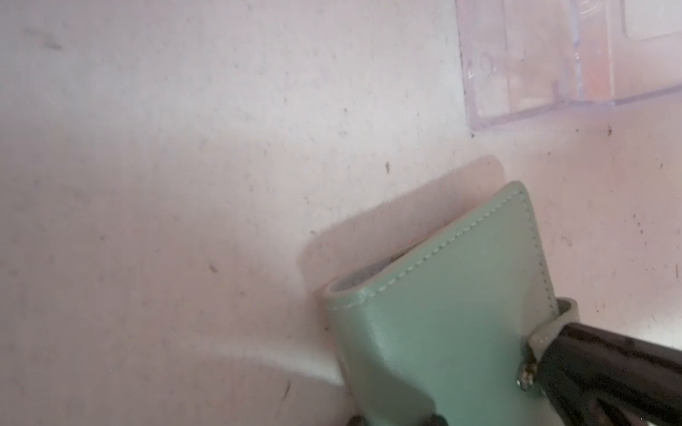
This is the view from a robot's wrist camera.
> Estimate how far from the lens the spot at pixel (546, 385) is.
3.8 inches
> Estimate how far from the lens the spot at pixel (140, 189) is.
3.0 inches
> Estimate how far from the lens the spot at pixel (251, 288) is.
3.4 inches
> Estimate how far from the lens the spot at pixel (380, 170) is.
4.0 inches
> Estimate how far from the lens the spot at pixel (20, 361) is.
2.7 inches
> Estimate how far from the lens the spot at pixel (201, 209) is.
3.2 inches
